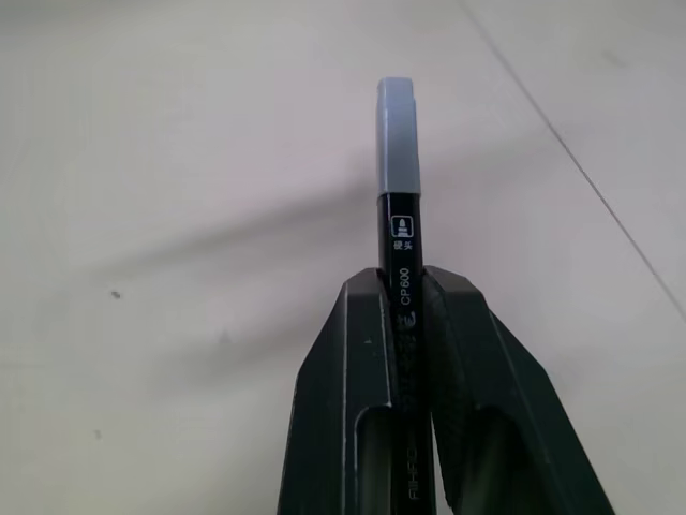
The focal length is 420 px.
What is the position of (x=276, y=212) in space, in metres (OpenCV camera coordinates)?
(-0.025, -0.018, 0.175)

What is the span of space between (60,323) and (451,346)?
0.13 metres

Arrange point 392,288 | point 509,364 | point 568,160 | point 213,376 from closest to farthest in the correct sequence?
1. point 509,364
2. point 392,288
3. point 213,376
4. point 568,160

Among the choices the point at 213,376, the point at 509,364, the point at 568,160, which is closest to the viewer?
the point at 509,364

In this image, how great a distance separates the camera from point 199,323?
0.491ft

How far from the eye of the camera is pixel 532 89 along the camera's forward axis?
0.25m

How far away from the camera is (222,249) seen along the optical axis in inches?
6.44

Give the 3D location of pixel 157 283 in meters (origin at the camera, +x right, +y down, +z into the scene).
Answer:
(-0.065, 0.010, 0.153)

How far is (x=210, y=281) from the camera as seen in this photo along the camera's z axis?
15.7 cm

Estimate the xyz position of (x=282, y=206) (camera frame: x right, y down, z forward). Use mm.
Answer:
(-23, -21, 177)

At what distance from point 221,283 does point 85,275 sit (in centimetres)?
4.7

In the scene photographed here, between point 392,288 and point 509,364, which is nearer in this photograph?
point 509,364

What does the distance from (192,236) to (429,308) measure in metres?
0.11

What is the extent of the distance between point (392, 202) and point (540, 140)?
0.575 feet

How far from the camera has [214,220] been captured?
0.17 m

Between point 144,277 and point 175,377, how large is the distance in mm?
38

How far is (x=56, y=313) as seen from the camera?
141 millimetres

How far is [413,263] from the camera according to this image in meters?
0.09

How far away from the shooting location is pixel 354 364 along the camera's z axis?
0.209 feet

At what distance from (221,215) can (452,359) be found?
12.7cm

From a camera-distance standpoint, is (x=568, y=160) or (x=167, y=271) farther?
(x=568, y=160)

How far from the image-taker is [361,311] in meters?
0.07
